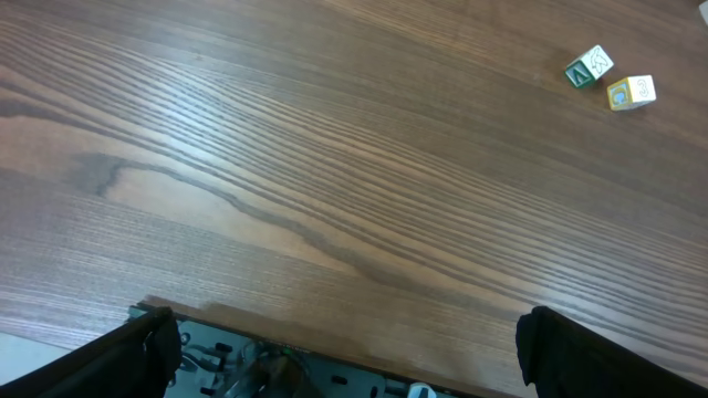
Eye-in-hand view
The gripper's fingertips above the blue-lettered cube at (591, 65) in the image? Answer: No.
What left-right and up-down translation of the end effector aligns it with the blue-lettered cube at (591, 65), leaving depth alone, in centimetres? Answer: Jog 25.9 cm to the right and 3.3 cm up.
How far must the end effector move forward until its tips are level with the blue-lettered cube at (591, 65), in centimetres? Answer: Roughly 34.6 cm.
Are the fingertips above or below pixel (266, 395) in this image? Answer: In the image, the fingertips are above pixel (266, 395).
